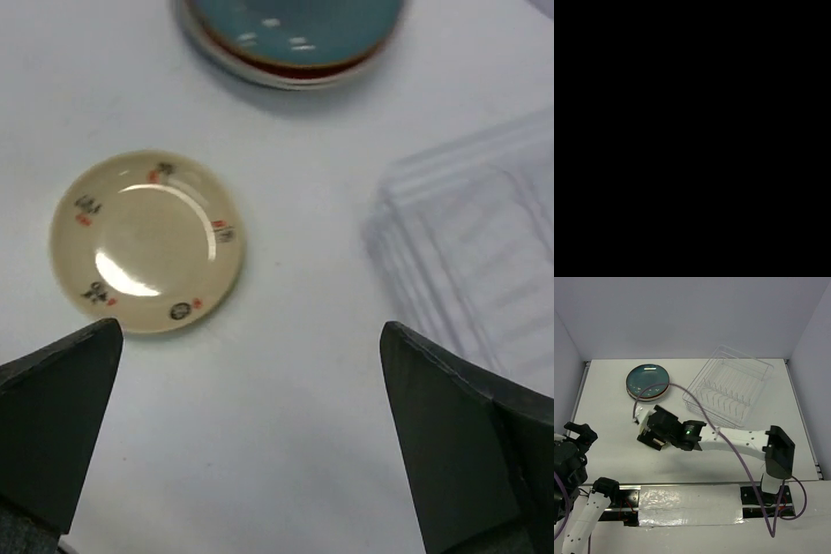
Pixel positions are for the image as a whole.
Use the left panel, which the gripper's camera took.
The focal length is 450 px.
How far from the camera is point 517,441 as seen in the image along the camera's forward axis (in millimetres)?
69

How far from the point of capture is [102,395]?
13.3cm

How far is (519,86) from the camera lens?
0.476 metres

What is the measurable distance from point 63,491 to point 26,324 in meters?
0.290

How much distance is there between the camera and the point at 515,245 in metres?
0.441

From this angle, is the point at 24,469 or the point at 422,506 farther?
the point at 422,506

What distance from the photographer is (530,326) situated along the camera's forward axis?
429mm

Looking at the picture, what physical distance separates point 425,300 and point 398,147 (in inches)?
5.91

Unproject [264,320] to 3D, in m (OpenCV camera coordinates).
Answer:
(-0.011, 0.037, 0.389)

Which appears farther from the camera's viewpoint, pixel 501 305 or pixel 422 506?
pixel 501 305

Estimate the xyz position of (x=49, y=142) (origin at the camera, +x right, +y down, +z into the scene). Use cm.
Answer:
(-19.7, -11.6, 38.4)

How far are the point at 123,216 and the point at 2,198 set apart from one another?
102 millimetres

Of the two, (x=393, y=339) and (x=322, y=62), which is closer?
(x=393, y=339)

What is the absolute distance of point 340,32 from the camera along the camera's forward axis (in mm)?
398

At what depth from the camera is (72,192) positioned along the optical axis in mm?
361

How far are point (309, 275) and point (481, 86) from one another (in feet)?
0.906

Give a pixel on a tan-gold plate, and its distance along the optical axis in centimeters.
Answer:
[147, 241], 38.0 centimeters

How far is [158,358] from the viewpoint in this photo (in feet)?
1.212

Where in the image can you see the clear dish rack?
(534, 256)
